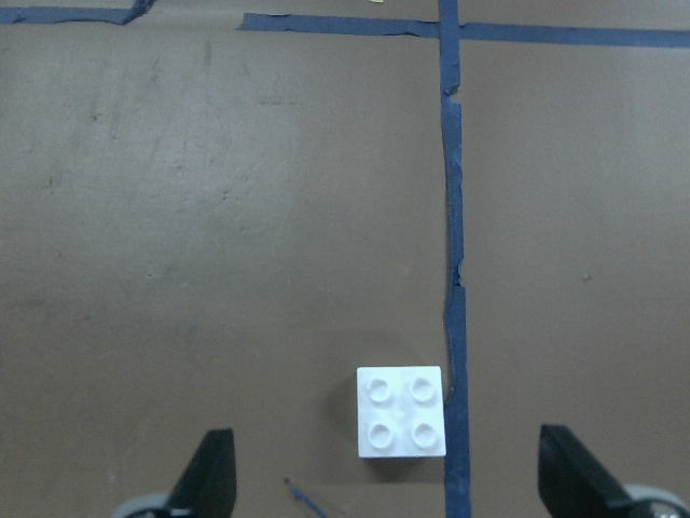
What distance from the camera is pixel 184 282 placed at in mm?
218

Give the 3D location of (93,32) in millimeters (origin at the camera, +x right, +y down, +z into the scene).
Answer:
(-127, -114, 249)

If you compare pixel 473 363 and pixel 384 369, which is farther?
pixel 473 363

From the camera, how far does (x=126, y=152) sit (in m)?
0.23

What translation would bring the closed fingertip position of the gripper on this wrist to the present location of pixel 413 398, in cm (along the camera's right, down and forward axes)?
(1.3, -0.6, 2.7)

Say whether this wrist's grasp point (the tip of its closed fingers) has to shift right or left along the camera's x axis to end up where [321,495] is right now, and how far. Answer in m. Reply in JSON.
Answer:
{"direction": "left", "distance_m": 0.022}

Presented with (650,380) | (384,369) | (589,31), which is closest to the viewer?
(384,369)

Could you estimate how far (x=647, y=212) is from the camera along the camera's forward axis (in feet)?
0.76

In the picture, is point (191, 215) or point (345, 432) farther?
point (191, 215)

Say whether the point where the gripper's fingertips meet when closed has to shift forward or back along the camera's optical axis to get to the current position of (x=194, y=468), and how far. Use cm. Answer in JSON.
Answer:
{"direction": "back", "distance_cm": 3.8}

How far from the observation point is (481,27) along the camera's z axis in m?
0.25

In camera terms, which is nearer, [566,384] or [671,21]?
[566,384]

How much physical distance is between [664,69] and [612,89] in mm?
31

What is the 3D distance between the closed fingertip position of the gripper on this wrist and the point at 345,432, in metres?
0.05

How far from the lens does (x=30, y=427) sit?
202 mm

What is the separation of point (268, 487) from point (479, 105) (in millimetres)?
196

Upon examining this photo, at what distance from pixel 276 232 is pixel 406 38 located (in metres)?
0.12

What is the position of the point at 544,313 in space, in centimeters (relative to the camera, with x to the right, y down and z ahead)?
(8.7, 2.3, 21.8)

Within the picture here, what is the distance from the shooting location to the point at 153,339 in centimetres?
21.2

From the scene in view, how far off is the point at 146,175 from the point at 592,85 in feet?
0.72

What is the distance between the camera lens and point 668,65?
0.824 ft

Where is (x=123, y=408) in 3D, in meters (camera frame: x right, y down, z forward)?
(-0.091, 0.060, 0.205)

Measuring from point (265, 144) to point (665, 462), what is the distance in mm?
220

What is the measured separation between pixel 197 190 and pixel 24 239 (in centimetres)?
7.9

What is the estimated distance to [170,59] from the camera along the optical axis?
0.25 metres

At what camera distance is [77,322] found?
8.39 inches

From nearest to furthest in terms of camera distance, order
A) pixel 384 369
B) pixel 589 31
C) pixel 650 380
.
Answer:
1. pixel 384 369
2. pixel 650 380
3. pixel 589 31
